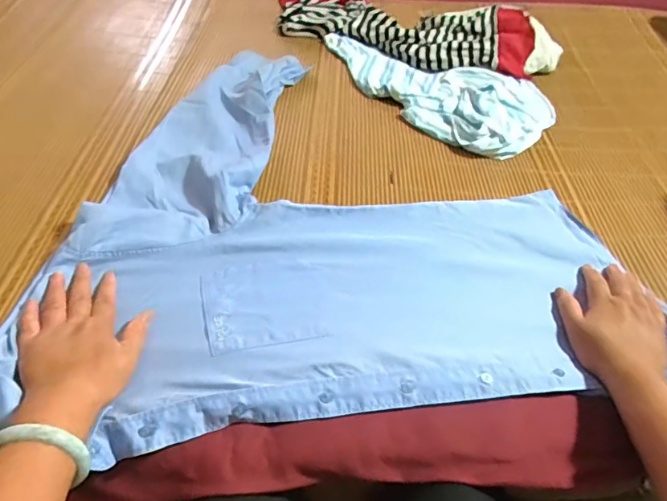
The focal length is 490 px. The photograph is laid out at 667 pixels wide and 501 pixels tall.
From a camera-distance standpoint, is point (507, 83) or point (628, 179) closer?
point (628, 179)

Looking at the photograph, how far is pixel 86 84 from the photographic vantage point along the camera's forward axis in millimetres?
834

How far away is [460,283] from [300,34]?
2.241 ft

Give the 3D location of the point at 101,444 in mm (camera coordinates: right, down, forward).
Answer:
(-205, 171, 428)

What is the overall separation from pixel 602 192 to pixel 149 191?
0.643 meters

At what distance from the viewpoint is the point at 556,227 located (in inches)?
25.93

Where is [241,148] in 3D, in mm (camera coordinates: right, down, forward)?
(-136, -150, 724)

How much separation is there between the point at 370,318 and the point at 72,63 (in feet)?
2.418

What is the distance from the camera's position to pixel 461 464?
0.456 m

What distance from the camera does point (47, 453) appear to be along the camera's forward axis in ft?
1.159

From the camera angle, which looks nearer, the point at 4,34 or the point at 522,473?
the point at 522,473

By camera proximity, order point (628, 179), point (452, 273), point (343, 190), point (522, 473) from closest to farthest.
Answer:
point (522, 473) → point (452, 273) → point (343, 190) → point (628, 179)

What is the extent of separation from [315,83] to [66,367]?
2.116 ft

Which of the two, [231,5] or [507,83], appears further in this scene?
[231,5]

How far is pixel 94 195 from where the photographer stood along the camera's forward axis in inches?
24.86

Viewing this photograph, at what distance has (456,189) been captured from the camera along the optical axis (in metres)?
0.728

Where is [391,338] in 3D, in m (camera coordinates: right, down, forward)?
(0.061, 0.092, 0.513)

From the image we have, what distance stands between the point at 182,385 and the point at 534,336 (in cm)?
37.8

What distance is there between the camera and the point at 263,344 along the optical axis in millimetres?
500

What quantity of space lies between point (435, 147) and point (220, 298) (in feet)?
1.429

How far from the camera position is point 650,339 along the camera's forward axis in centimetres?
52.6

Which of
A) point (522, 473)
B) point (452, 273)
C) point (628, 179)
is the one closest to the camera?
point (522, 473)

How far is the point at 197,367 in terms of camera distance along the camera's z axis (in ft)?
1.567
